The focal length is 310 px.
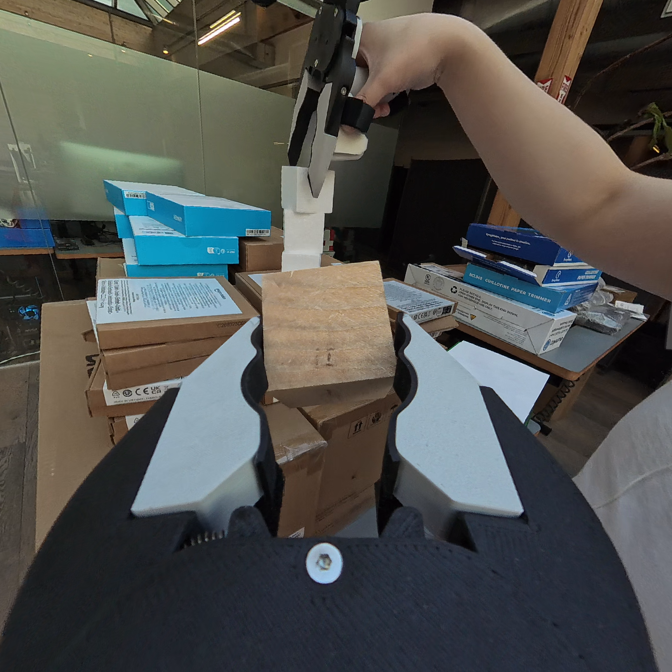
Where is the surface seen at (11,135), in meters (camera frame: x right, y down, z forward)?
(-1.726, -1.060, 1.684)

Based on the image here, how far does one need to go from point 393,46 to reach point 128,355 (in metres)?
0.381

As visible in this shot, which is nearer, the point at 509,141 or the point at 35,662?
the point at 35,662

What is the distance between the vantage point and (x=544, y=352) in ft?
3.536

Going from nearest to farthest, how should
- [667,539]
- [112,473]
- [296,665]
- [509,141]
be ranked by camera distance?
[296,665] → [112,473] → [667,539] → [509,141]

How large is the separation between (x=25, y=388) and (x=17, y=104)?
1559 millimetres

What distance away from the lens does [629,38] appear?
93.58 inches

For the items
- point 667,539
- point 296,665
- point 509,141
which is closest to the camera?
point 296,665

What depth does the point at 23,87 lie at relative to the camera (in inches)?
64.60

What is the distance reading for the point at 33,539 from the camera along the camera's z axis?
1.164 meters

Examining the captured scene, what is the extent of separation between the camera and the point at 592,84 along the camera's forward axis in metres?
3.285

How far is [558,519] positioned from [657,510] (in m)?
0.228

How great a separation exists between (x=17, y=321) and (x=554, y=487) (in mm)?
3026

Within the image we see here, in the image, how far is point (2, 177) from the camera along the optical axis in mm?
1733

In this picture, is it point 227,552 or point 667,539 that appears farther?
point 667,539

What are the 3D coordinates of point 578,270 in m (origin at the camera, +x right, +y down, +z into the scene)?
(0.869, -0.230, 1.137)

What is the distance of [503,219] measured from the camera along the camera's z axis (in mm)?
2495

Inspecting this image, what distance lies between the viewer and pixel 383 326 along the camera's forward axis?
12.0 centimetres

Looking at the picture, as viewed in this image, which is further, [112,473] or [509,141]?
[509,141]

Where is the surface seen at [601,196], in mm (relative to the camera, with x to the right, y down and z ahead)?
(253, -132, 305)

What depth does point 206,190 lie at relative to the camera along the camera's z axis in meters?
2.336

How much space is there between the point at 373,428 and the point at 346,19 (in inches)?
19.68

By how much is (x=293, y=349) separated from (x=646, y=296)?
3731mm
